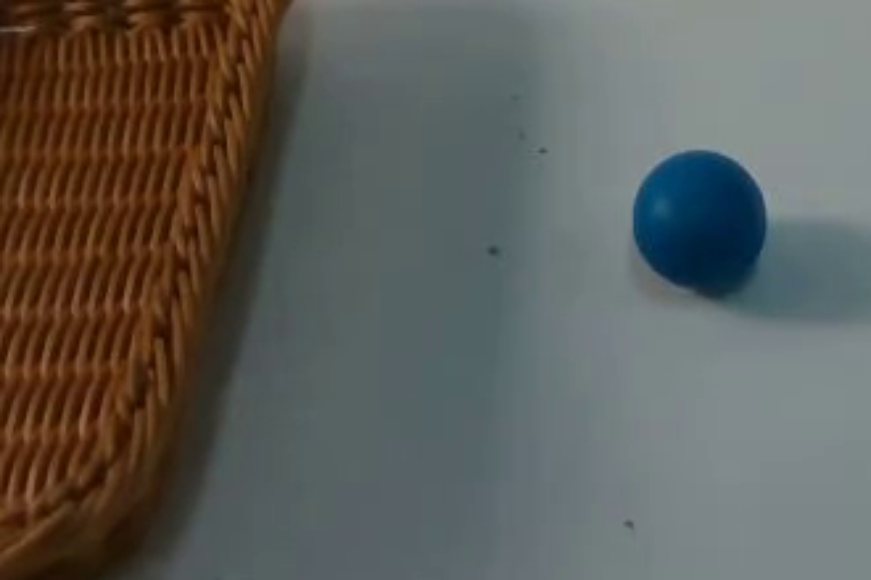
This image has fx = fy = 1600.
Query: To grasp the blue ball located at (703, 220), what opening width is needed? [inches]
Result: 1.5 inches
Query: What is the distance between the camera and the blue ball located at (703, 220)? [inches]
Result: 18.3 inches
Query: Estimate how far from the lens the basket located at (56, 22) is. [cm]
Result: 58.6 centimeters
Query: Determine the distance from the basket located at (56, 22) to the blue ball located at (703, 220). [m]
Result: 0.273 meters
